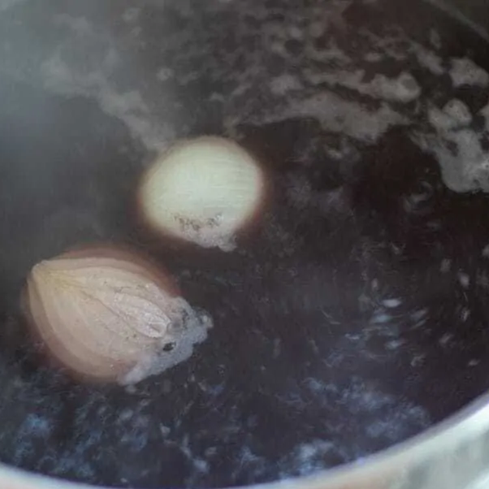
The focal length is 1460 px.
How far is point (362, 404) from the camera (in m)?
0.534
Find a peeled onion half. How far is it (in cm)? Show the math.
Pixel: (112, 315)
Edge pixels: (26, 288), (201, 342)
Apparent size = sqrt((201 - 26)**2 + (342 - 288)**2) = 183 px
Real size ~ 7.0 cm
Distance = focal length * real size / apparent size = 1460 * 7.0 / 183 = 55.8 cm
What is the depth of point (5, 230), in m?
0.588
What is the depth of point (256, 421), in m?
0.532
